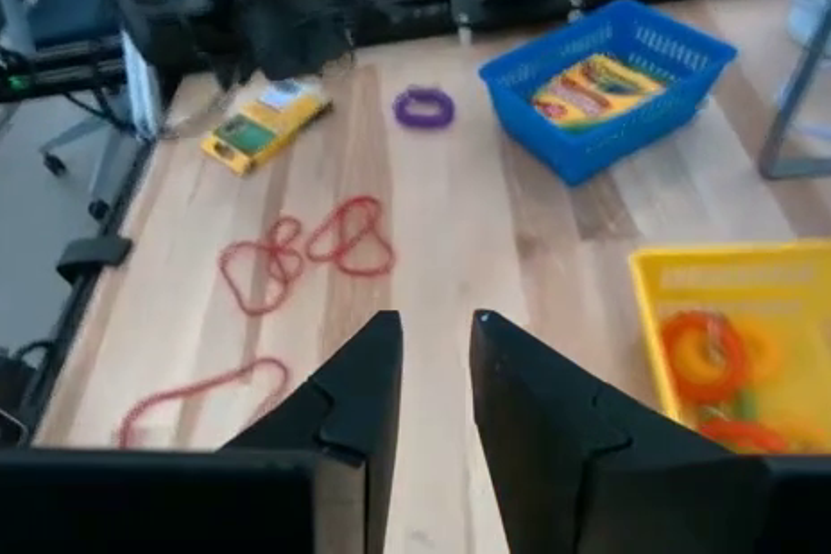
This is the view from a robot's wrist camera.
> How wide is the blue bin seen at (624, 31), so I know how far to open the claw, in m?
0.158 metres.
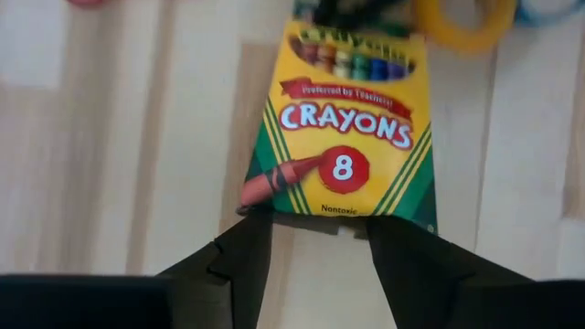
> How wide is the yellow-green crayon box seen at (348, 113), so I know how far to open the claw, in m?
0.060 metres.
